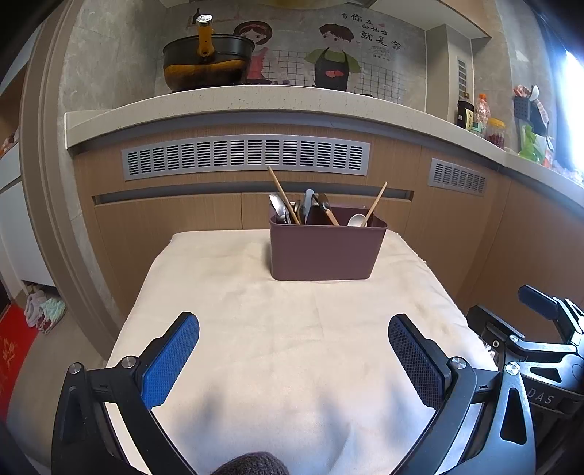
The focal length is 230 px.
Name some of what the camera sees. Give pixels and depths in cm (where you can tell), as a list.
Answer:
- kitchen counter (226, 104): 36.4 cm
- dark spatula (323, 206): 35.7 cm
- white spoon (356, 220)
- brown utensil caddy (327, 249): 34.1 cm
- black pot (206, 64): 43.6 cm
- cream cloth (285, 329): 28.3 cm

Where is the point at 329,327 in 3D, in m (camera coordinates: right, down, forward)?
(0.050, 0.108, 0.288)

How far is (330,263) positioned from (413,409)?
25.1cm

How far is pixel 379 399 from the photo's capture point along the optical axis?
192mm

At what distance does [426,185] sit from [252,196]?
45.7cm

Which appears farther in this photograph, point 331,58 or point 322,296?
point 331,58

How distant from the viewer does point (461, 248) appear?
0.64 metres

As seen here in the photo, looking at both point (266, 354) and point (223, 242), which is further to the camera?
point (223, 242)

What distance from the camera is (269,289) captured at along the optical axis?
350mm

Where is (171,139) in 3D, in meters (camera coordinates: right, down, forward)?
(-0.265, -0.237, 0.399)

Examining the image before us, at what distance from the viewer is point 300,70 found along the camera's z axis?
776mm

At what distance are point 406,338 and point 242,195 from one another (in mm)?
463

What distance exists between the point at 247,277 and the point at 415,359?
319mm

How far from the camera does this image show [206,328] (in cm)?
27.0

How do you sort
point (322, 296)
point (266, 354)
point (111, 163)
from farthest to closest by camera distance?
point (111, 163) → point (322, 296) → point (266, 354)

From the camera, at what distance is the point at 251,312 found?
0.996 feet

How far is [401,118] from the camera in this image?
403 mm

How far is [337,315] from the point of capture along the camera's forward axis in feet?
1.01
